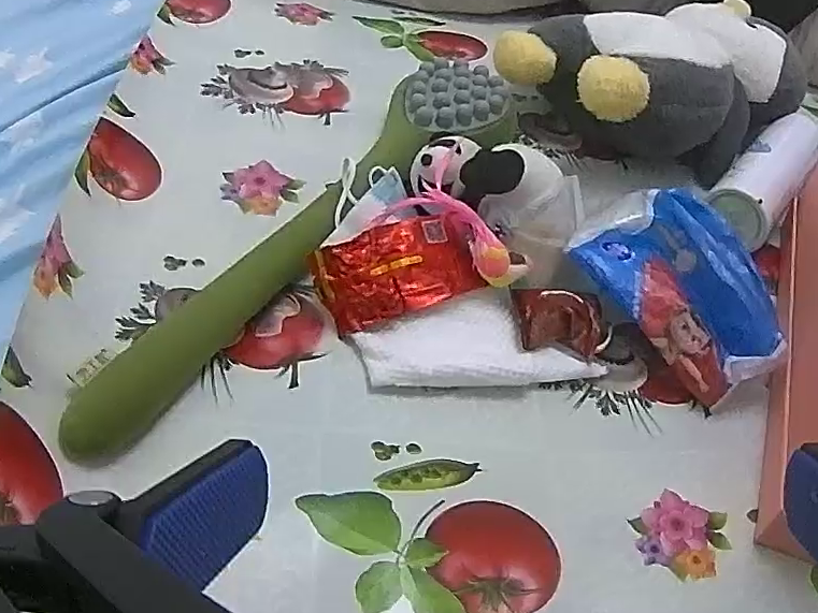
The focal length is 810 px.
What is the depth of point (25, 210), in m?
0.451
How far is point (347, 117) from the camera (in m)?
0.631
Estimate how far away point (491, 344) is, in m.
0.483
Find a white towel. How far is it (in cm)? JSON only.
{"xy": [461, 341], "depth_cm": 47.6}
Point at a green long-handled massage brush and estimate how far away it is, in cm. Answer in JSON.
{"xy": [109, 414], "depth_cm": 35.6}
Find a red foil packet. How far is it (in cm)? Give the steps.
Position in the image: (413, 264)
Edge pixels: (377, 225), (411, 312)
Size in pixels = sqrt((411 - 377)**2 + (312 - 225)**2) = 93 px
Physical size ~ 5.7 cm
Distance = focal length * physical size / size in pixels = 810 * 5.7 / 93 = 49.6 cm
